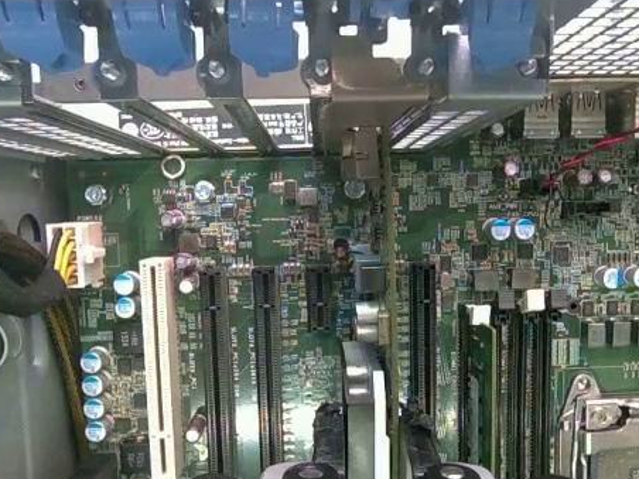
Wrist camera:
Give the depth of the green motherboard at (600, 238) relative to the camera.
That's 22.0cm.
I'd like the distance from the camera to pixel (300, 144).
Pixel (300, 144) sits about 20.8cm away.
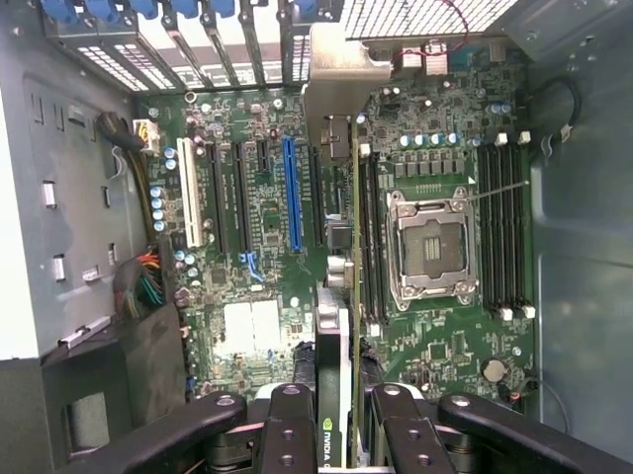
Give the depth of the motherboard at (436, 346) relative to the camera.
That's 34.3cm.
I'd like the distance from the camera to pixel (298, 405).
Pixel (298, 405) sits about 9.8cm away.
